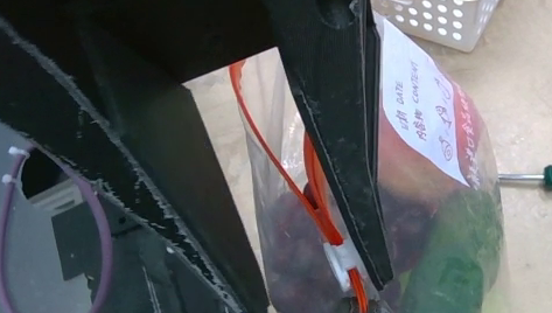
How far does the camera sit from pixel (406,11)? approximately 45.6 cm
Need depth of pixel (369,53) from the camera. approximately 11.2 cm
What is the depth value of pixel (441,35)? approximately 46.1 cm
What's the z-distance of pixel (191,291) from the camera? approximately 42.6 cm
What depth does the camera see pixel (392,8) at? approximately 46.7 cm
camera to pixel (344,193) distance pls approximately 11.8 cm
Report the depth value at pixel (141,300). approximately 43.1 cm
